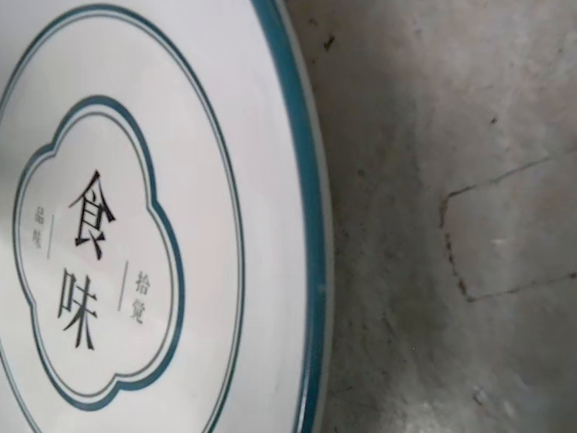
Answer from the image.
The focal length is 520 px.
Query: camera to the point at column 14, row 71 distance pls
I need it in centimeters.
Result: 16.7
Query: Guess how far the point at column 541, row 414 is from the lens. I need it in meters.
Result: 0.086
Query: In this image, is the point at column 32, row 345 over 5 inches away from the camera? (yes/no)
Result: yes
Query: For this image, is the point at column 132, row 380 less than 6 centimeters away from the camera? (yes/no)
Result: no
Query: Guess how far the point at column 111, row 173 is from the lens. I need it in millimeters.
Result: 145
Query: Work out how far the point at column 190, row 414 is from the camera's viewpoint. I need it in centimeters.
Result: 12.4
